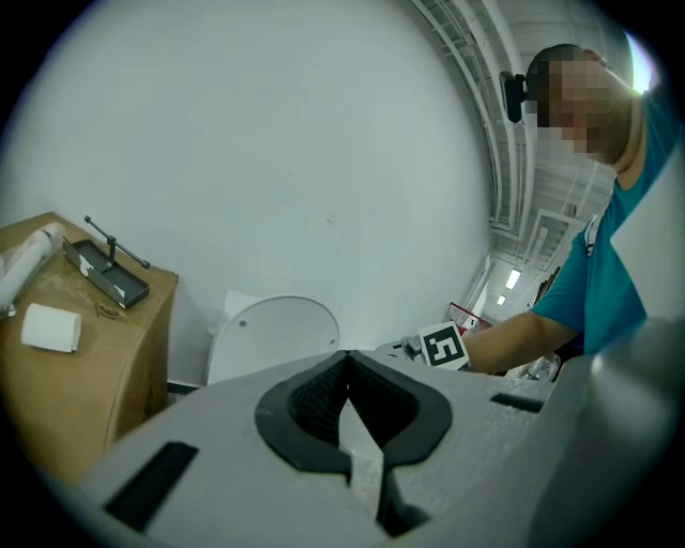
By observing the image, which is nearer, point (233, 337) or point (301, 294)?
point (233, 337)

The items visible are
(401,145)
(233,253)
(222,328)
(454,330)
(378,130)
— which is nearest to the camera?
(454,330)

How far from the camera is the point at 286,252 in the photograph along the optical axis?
1.840 ft

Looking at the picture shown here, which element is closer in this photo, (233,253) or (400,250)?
(233,253)

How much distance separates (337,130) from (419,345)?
699mm

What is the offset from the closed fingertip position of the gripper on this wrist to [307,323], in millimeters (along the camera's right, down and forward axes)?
(-102, 90, 317)

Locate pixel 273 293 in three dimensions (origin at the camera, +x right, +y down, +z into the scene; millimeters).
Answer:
(-262, 85, 589)

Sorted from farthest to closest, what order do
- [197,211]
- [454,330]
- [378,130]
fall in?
[378,130], [197,211], [454,330]

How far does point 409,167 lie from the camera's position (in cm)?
70.9

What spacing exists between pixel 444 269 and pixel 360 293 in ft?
3.244

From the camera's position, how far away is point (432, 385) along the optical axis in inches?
2.40

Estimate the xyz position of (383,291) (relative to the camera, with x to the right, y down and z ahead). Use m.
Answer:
(0.247, 0.119, 0.939)

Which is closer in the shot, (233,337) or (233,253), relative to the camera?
(233,337)

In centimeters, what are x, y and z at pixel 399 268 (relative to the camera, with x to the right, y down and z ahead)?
(34.8, -2.1, 94.2)

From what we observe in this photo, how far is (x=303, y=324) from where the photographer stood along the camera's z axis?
0.420 meters

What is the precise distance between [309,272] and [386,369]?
58.2 cm

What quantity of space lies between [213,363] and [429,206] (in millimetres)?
1226

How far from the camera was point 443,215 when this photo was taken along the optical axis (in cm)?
102.7

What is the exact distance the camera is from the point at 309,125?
43.0 centimetres

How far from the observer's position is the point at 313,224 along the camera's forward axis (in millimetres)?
575

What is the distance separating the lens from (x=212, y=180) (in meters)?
0.357

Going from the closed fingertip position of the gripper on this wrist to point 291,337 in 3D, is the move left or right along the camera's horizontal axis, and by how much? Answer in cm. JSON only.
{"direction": "left", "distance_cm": 14.5}

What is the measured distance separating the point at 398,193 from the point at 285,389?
86.0cm

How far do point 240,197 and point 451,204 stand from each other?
132.1cm

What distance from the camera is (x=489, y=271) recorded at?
2.355 meters

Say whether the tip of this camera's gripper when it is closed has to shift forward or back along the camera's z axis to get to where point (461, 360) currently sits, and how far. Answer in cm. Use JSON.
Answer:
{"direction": "forward", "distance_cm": 6.9}

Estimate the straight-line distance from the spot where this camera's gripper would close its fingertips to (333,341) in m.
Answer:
0.429
